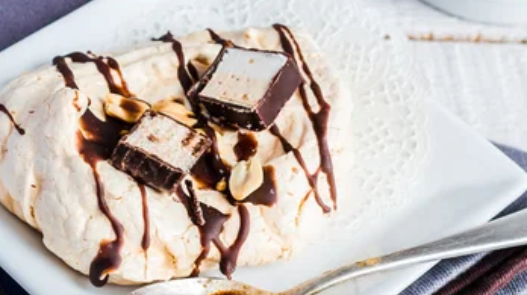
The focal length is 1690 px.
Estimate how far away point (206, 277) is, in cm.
45.9
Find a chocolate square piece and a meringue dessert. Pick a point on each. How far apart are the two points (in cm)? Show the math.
Chocolate square piece: at (247, 86), depth: about 47.3 cm
Meringue dessert: at (174, 155), depth: about 45.6 cm
Difference in the image plane: about 2.7 cm
Depth difference = 47.3 - 45.6 = 1.7 cm
Straight-line distance = sqrt(difference in the image plane^2 + depth difference^2) = sqrt(2.7^2 + 1.7^2) = 3.2 cm
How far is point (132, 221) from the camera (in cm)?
45.6
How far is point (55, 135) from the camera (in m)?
0.47
